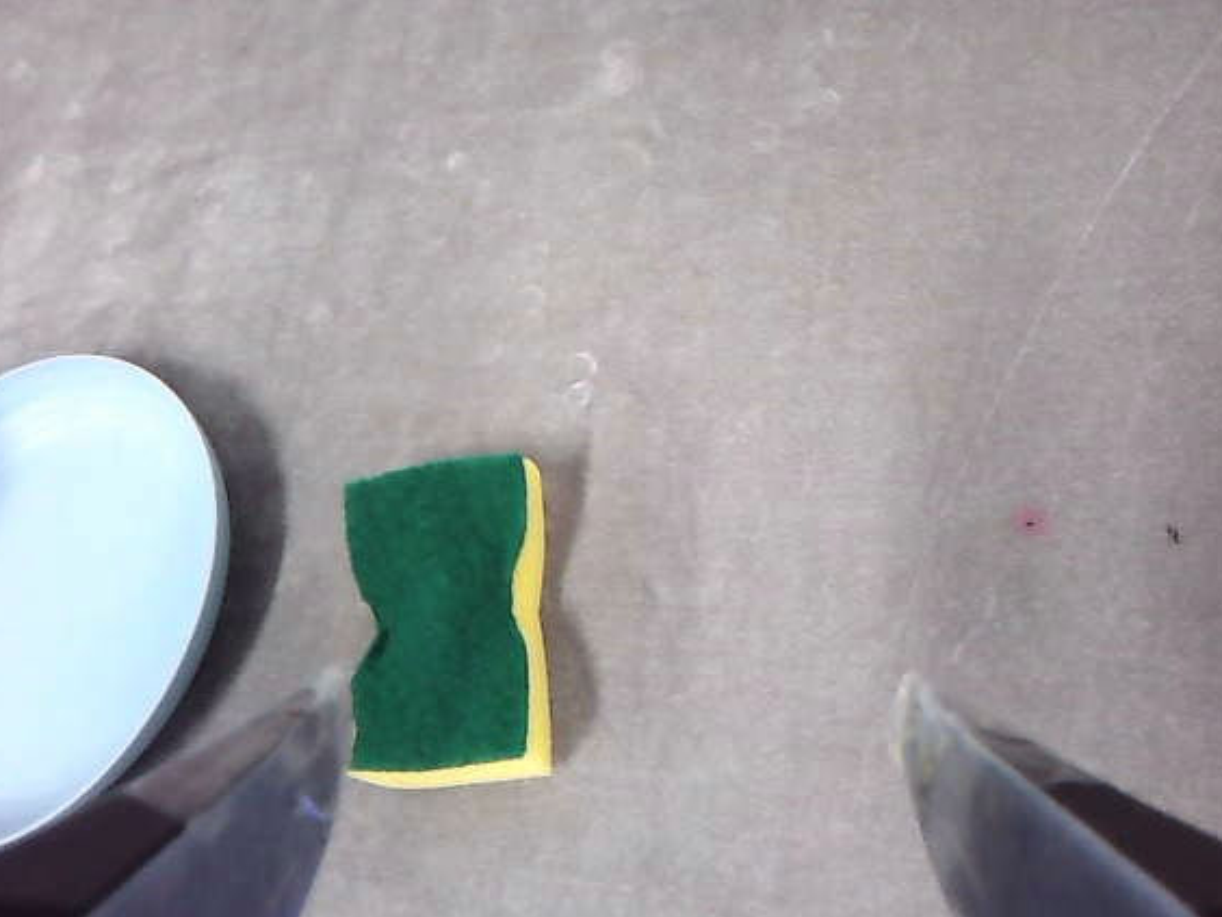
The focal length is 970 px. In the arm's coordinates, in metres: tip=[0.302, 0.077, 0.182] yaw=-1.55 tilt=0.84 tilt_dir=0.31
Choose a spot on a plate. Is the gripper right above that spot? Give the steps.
Plate: at (48, 608)
Going straight down, the gripper lands at: (800, 841)
Error right in the image: about -0.294 m
Error up in the image: about 0.095 m
Image right, in the arm's axes = (cos(yaw), sin(yaw)) = (cos(-1.55), sin(-1.55)) = (0.021, -1.000)
Image up, in the arm's axes = (-sin(yaw), cos(yaw)) = (1.000, 0.021)
Move = error right * image right + error up * image up = -0.294 * (0.021, -1.000) + 0.095 * (1.000, 0.021) = (0.089, 0.296) m
Target = tip + move = (0.302, 0.077) + (0.089, 0.296) = (0.391, 0.373) m
Length of the move = sqrt(0.089^2 + 0.296^2) = 0.309 m
Lined up (within 0.02 m)? 0.309 >= 0.02, so no
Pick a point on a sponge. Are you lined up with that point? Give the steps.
Sponge: at (443, 616)
Going straight down, the gripper lands at: (800, 841)
Error right in the image: about -0.102 m
Error up in the image: about 0.065 m
Image right, in the arm's axes = (cos(yaw), sin(yaw)) = (cos(-1.55), sin(-1.55)) = (0.021, -1.000)
Image up, in the arm's axes = (-sin(yaw), cos(yaw)) = (1.000, 0.021)
Move = error right * image right + error up * image up = -0.102 * (0.021, -1.000) + 0.065 * (1.000, 0.021) = (0.063, 0.103) m
Target = tip + move = (0.302, 0.077) + (0.063, 0.103) = (0.365, 0.180) m
Length of the move = sqrt(0.063^2 + 0.103^2) = 0.121 m
Lined up (within 0.02 m)? 0.121 >= 0.02, so no
